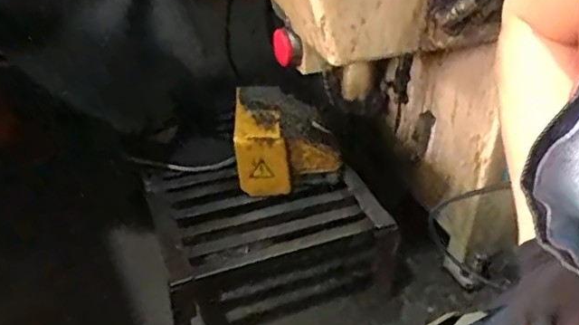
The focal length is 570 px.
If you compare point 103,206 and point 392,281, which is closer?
point 103,206

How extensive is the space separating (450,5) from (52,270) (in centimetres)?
85.2

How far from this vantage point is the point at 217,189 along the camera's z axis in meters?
1.265

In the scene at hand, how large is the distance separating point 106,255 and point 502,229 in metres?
0.871

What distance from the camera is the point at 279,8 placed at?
3.240 ft

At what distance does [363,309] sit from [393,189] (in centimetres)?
30.0

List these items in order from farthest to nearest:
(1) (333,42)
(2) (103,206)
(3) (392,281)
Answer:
1. (3) (392,281)
2. (2) (103,206)
3. (1) (333,42)

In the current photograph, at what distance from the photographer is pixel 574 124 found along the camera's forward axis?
0.889 ft

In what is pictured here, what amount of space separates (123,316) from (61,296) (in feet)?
0.421

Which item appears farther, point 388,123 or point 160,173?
point 388,123

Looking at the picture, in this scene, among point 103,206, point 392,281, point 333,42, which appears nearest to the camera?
point 333,42

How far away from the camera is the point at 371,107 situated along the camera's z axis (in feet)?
4.651

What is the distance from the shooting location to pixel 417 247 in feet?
4.487

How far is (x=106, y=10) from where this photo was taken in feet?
3.981

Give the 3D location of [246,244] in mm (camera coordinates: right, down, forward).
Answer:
(-83, 161, 1124)

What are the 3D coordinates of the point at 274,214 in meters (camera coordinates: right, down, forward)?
(-0.030, 0.107, 1.198)

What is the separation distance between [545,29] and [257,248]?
0.766 meters

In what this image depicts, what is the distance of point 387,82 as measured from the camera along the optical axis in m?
1.364

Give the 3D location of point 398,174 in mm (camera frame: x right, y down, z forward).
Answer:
(272, 29, 1412)

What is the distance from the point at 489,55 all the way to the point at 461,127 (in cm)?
18.1

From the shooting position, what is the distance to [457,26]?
867mm

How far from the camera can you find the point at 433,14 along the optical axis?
875 mm

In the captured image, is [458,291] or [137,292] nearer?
[137,292]
